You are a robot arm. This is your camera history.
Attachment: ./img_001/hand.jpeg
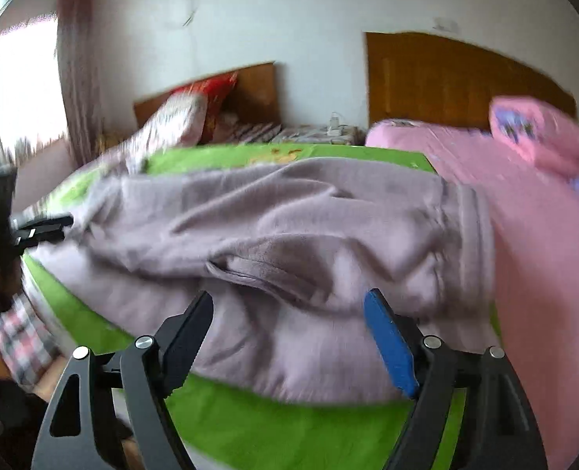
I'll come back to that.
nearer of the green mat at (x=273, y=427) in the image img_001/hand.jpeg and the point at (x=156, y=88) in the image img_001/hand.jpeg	the green mat at (x=273, y=427) in the image img_001/hand.jpeg
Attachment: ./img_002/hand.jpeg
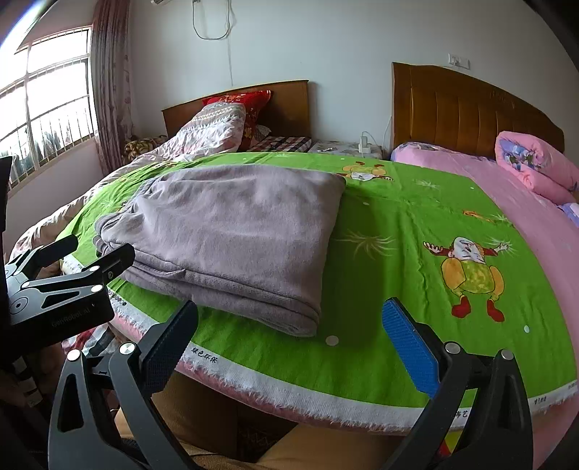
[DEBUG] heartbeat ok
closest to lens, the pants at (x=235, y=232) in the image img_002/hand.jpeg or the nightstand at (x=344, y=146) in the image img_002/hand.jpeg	the pants
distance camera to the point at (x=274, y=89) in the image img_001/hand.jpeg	5 ft
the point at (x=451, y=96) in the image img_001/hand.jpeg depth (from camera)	3 ft
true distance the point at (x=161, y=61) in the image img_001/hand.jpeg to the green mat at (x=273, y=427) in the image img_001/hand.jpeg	8 ft
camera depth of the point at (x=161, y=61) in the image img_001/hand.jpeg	5 ft
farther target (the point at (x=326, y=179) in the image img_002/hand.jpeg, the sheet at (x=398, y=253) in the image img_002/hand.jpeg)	the point at (x=326, y=179) in the image img_002/hand.jpeg
